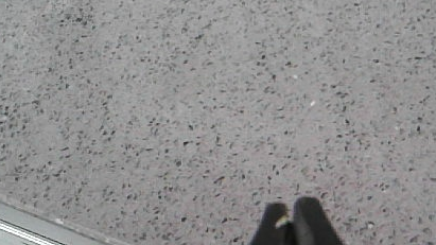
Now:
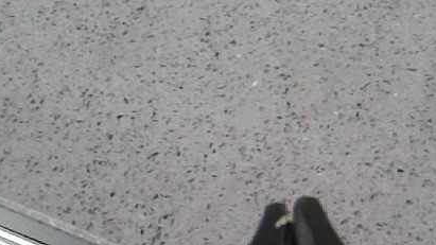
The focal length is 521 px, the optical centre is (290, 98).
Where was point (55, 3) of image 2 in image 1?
[119, 38]
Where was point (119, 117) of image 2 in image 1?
[185, 143]
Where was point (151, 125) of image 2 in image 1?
[215, 150]
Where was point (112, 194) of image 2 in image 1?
[184, 219]
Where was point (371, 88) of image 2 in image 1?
[431, 101]
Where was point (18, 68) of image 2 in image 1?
[89, 102]
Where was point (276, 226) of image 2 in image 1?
on the gripper
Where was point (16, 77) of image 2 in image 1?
[88, 111]
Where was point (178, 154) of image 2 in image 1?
[243, 177]
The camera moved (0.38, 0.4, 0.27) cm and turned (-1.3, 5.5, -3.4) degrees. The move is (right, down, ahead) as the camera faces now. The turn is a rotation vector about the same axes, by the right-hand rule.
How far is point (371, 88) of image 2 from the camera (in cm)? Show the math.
Same point in image 1: (431, 101)
Lens distortion: small
With the camera's turn undone = (431, 101) rotated by (1.3, -5.5, 3.4) degrees = (378, 96)
Shift in y = 96 - 88 = 8 px, too small to triangulate
Depth by eye: about 25.1 cm
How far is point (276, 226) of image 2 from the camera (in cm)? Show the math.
Same point in image 1: it moves with the camera, so can't triangulate
Depth by eye: about 9.9 cm
